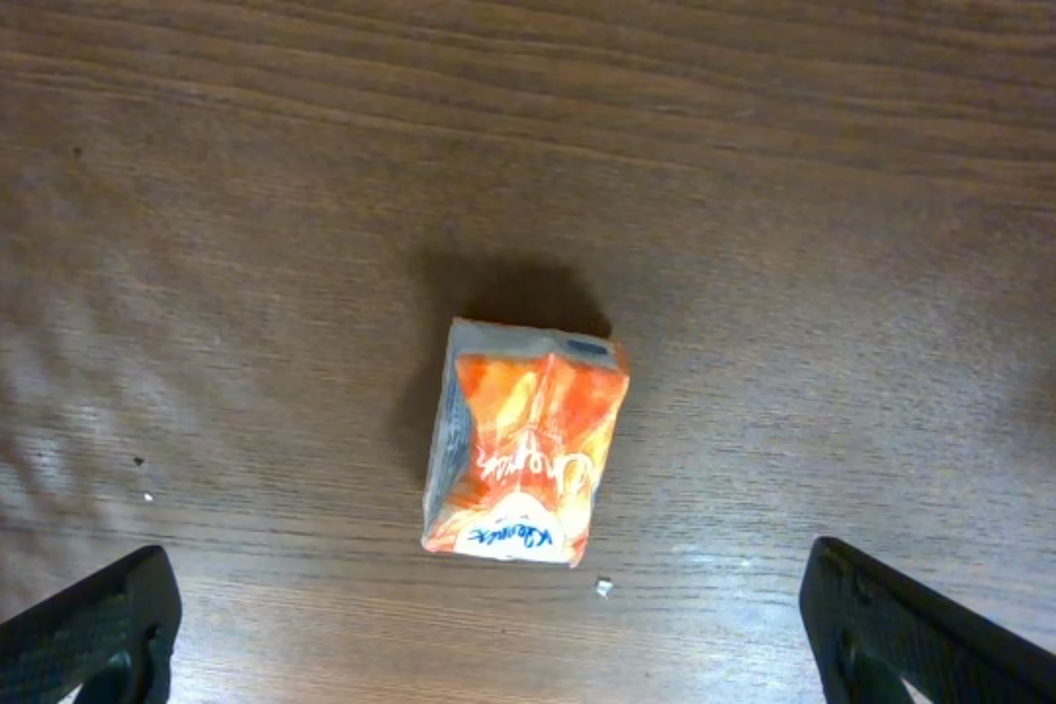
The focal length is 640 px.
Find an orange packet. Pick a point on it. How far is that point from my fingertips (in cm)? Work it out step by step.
Where the fingertips would meet: at (488, 578), depth: about 9.5 cm
Orange packet: at (523, 470), depth: about 18.6 cm
Forward = object depth - fingertip depth = 18.6 - 9.5 = 9.1 cm
Right of the fingertips: about 0.9 cm
Down from the fingertips: about 0.0 cm
Total distance = sqrt(forward^2 + right^2 + down^2) = sqrt(9.1^2 + 0.9^2 + 0.0^2) = 9.1 cm
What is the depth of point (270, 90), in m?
0.171
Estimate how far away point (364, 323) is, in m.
0.199
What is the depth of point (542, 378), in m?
0.174
